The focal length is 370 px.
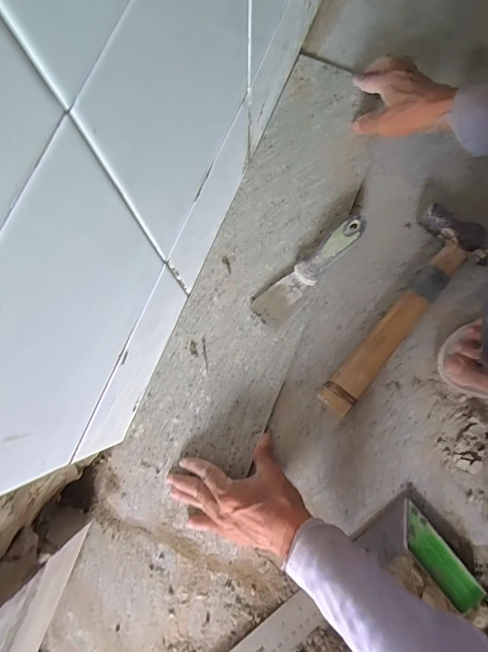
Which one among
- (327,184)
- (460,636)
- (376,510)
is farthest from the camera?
(327,184)

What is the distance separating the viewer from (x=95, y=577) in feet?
1.435

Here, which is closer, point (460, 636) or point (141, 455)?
point (460, 636)

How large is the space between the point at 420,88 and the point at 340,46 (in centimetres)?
16.7

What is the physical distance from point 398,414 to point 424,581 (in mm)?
187

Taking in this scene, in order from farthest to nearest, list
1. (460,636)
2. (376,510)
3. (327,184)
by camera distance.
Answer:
(327,184), (376,510), (460,636)

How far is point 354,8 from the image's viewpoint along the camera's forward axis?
528mm

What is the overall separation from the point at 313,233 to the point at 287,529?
34.7 centimetres

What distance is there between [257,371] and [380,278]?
0.204m

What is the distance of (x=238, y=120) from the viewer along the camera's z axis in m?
0.392

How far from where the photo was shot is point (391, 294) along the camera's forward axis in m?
0.488

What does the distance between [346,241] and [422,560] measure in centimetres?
38.3

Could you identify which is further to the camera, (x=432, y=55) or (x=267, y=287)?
(x=432, y=55)

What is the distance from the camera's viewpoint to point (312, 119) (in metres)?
0.504

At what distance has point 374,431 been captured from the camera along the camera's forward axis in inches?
18.25

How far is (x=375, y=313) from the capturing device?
0.484 metres

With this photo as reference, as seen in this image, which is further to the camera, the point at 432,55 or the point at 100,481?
the point at 432,55

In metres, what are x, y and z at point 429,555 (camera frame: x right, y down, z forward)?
(0.214, 0.265, 0.429)

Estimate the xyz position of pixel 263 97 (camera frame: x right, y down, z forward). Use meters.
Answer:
(0.023, -0.267, 0.435)

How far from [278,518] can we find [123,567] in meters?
0.211

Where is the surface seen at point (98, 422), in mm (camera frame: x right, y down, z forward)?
(-137, 91, 350)

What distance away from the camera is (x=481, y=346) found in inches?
17.57

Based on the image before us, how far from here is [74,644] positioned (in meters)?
0.425
